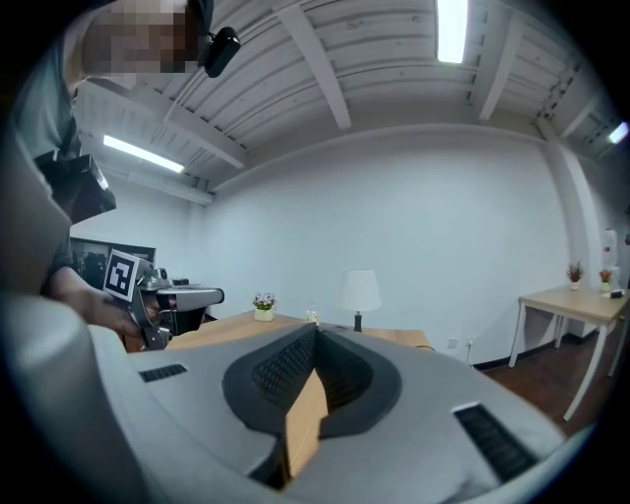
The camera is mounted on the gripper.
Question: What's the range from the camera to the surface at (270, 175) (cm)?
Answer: Roughly 180.7 cm.

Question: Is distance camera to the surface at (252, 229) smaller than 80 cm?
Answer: no

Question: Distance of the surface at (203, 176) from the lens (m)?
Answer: Depth: 2.423 m.

